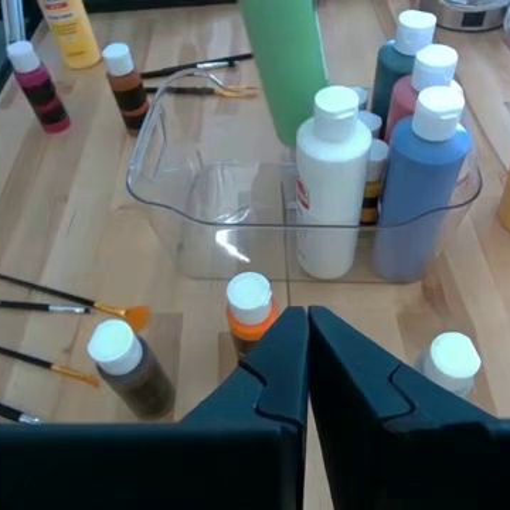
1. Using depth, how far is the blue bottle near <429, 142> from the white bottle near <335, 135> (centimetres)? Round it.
6 cm
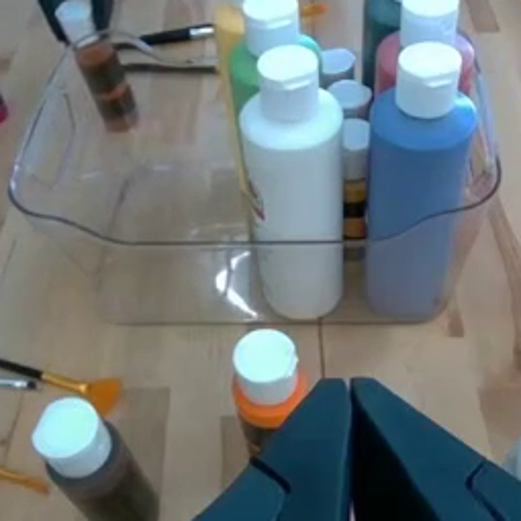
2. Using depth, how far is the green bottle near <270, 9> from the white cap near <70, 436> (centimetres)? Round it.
21 cm
